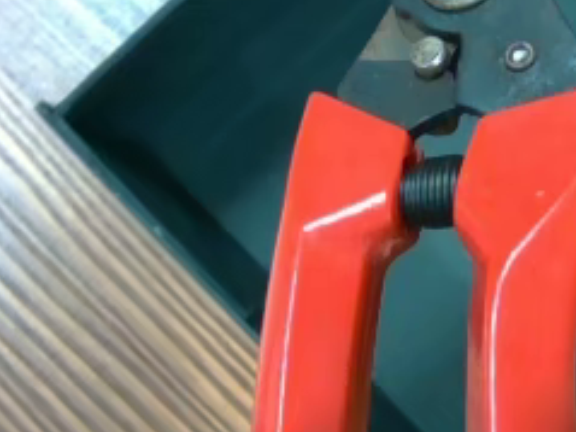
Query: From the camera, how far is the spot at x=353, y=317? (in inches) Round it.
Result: 4 in
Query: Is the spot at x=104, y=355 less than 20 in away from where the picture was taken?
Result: yes
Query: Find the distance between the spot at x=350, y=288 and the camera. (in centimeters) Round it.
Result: 9 cm
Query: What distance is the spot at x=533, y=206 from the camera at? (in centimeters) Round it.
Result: 9 cm
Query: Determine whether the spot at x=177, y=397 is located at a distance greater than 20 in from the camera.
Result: no
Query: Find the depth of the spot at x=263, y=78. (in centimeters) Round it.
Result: 29 cm
